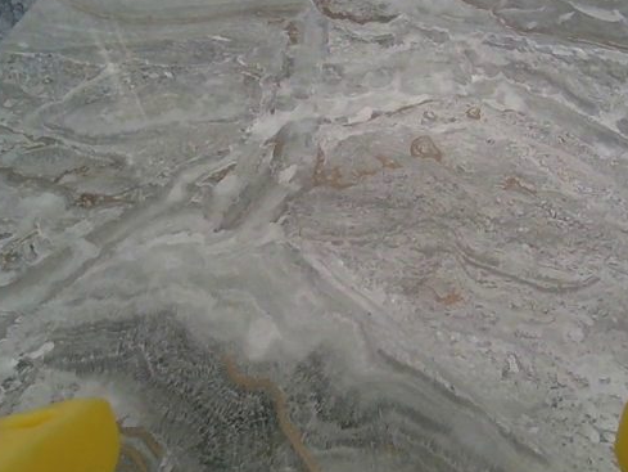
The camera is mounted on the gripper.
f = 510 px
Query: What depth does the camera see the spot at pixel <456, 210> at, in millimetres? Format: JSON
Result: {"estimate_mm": 197}
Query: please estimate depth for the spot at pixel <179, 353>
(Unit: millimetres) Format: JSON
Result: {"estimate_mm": 171}
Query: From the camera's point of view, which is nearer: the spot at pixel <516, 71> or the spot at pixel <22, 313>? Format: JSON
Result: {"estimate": "spot at pixel <22, 313>"}
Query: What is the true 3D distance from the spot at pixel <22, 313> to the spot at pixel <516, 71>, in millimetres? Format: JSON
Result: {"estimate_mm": 242}
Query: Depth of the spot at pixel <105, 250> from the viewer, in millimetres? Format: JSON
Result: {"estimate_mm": 200}
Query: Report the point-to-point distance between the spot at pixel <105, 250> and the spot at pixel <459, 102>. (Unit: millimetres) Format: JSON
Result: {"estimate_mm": 169}
